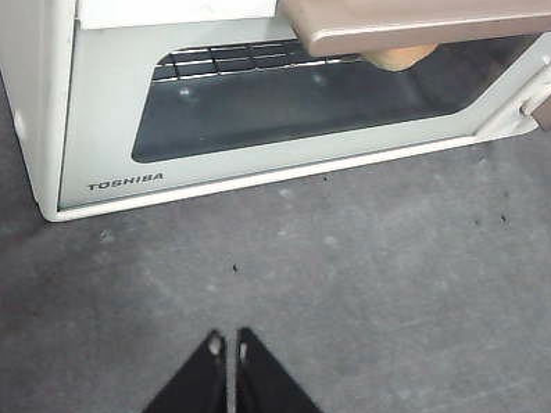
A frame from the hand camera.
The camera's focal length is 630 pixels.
Of the spot at pixel (x=278, y=383) and the spot at pixel (x=64, y=35), the one nearer the lens is the spot at pixel (x=278, y=383).
From the viewpoint of this photo, the oven seen at (x=333, y=31) is 22.3 centimetres away.
The spot at pixel (x=108, y=13) is at a depth of 21.2 centimetres.
The distance of the spot at pixel (x=142, y=207) from the oven seen at (x=333, y=31) is about 20.0 centimetres.
From where the picture was taken, the spot at pixel (x=142, y=207) is about 38.3 centimetres away.
The camera is separated from the spot at pixel (x=34, y=250) by 34.7 centimetres.
